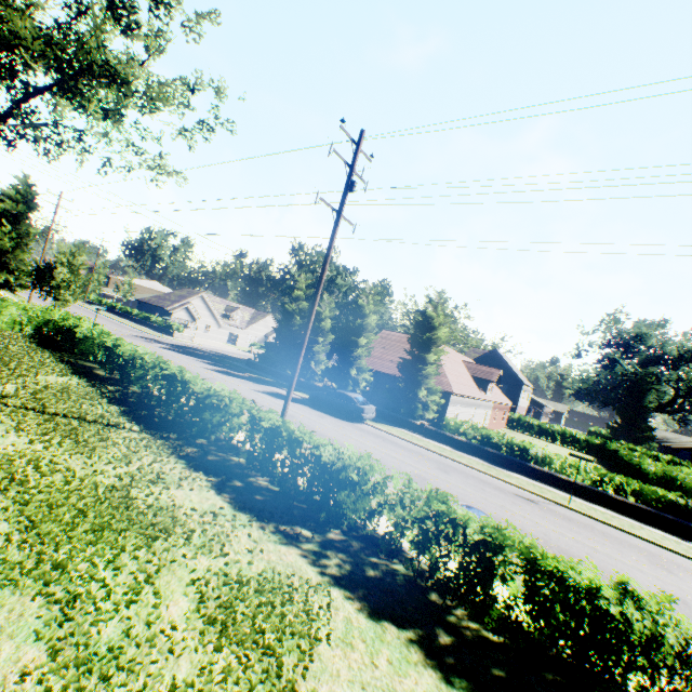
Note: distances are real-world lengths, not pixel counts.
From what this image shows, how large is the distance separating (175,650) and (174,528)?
105 inches

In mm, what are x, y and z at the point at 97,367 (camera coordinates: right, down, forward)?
(-13133, 1116, 18312)

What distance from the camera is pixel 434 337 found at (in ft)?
84.3

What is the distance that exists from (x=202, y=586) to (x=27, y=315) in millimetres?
24476

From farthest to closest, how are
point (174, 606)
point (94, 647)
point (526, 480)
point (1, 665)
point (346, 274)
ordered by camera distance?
point (346, 274)
point (526, 480)
point (174, 606)
point (94, 647)
point (1, 665)

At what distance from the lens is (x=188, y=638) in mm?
4625

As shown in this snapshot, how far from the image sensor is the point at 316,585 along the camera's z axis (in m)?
6.24

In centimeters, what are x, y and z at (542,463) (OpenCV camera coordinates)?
(1174, 702, 2070)

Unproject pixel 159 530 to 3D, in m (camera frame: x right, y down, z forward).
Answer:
(-3.55, 3.51, 6.58)

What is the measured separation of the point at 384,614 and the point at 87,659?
4348mm

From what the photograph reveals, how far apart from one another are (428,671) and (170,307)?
57667mm

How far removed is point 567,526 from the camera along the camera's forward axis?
535 inches

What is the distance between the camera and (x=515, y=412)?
52656mm

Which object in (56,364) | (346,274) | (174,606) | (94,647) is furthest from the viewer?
(346,274)

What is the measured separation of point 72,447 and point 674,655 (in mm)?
12422

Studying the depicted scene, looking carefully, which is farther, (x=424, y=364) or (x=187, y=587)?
(x=424, y=364)

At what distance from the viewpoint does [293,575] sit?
6.41 meters

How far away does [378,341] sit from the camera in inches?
1422

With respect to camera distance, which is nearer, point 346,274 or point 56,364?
point 56,364

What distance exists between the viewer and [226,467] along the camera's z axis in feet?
33.8

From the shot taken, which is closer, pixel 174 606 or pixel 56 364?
pixel 174 606

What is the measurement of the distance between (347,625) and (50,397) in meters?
12.3

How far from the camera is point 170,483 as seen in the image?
27.6ft
